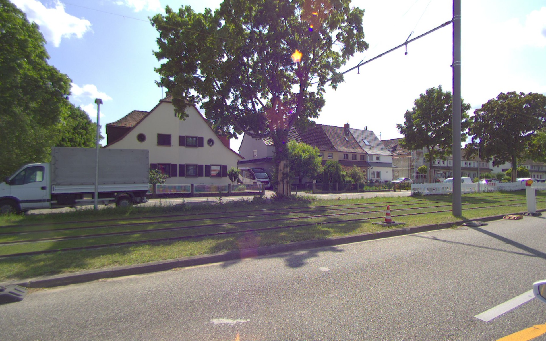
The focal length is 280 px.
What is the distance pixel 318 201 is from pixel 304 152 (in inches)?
734

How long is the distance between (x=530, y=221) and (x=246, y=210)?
1055 cm

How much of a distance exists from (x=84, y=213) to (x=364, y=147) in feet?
146

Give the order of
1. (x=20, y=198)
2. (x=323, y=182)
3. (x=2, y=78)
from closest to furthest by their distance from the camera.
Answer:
1. (x=20, y=198)
2. (x=2, y=78)
3. (x=323, y=182)

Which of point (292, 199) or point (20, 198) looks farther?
point (292, 199)

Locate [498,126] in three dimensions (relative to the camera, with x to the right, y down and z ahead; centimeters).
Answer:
(2697, -534, 3373)

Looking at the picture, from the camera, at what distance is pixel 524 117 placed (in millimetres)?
32629

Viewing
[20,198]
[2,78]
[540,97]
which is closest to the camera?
[20,198]

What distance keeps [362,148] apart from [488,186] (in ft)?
65.3

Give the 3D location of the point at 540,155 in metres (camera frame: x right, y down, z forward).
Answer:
(42.28, -2.56, 44.67)

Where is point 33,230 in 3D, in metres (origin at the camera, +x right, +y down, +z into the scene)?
(-6.75, 1.55, 7.83)

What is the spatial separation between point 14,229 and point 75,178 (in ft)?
15.5

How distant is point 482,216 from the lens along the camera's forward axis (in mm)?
10593

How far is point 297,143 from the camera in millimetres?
36462

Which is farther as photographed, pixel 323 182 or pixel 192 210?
pixel 323 182

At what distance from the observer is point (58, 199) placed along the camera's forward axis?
11836mm

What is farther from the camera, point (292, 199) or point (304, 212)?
point (292, 199)

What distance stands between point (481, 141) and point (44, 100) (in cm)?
4436

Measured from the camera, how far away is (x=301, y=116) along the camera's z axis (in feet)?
62.6

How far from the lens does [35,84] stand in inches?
448

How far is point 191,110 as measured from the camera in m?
28.4

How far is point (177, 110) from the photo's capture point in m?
17.0

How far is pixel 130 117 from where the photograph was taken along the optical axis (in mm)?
28239
